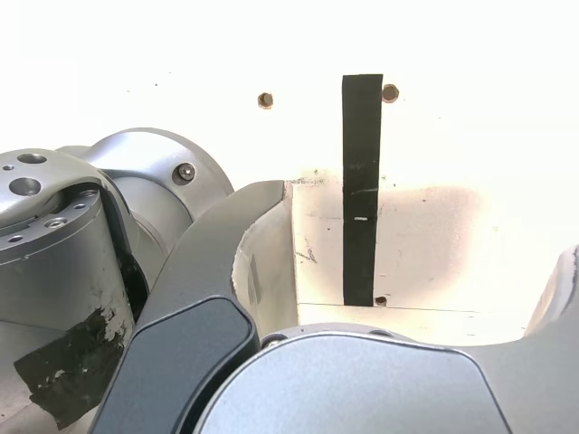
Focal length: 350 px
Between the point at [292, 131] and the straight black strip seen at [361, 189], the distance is 4.6 centimetres.
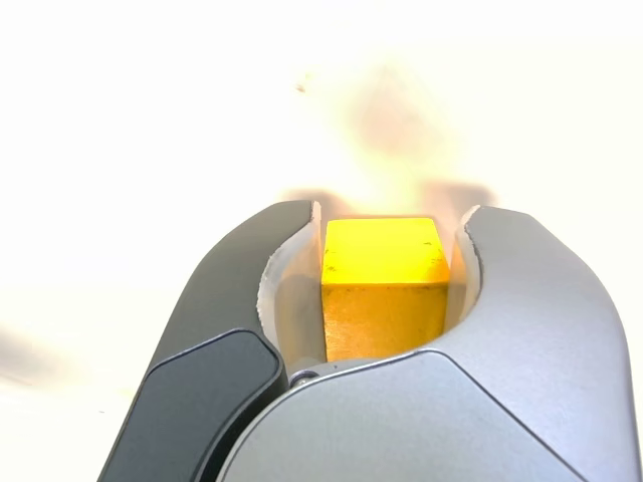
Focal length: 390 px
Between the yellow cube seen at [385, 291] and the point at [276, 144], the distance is 6.5 centimetres.
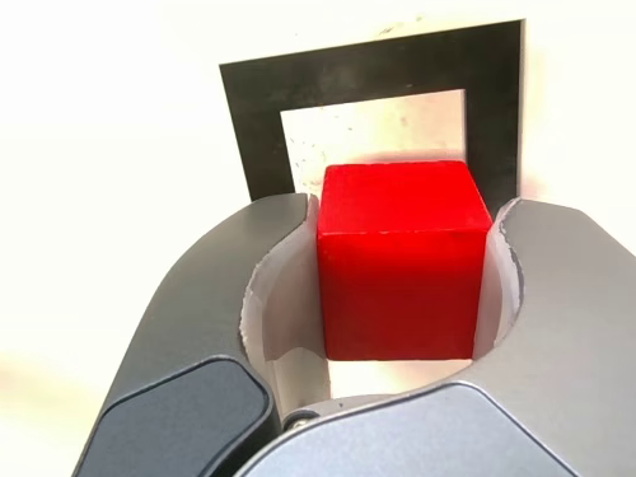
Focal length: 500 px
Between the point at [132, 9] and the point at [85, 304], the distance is 13.2 centimetres.
